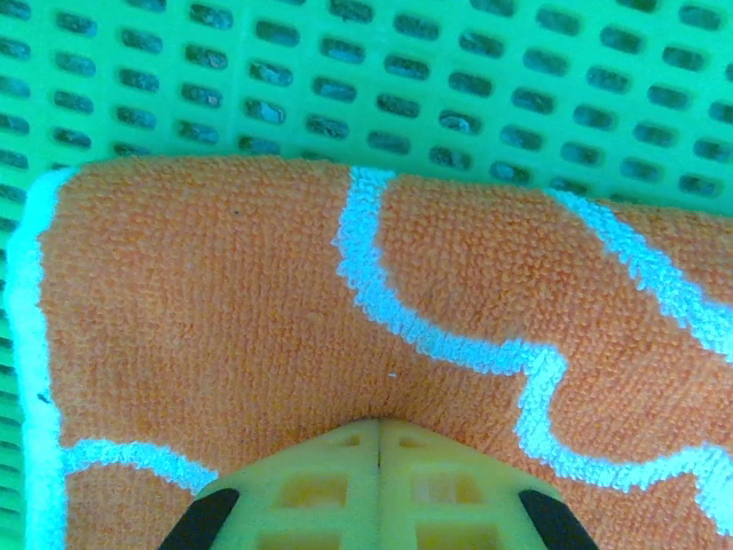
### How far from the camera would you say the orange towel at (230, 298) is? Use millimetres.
83

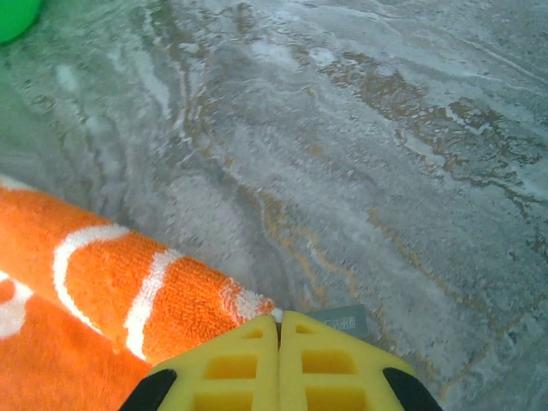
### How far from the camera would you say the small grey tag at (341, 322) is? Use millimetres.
148

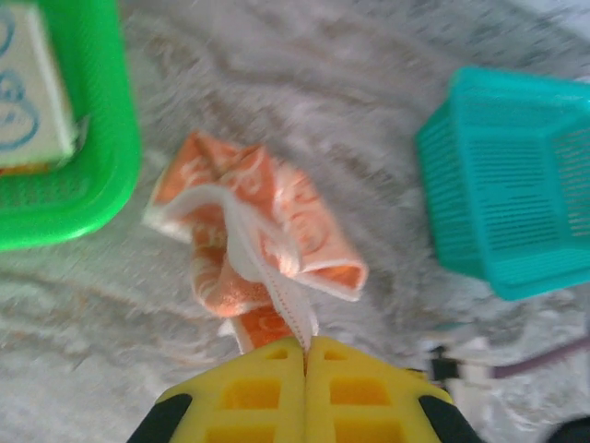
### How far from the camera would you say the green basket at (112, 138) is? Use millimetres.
262

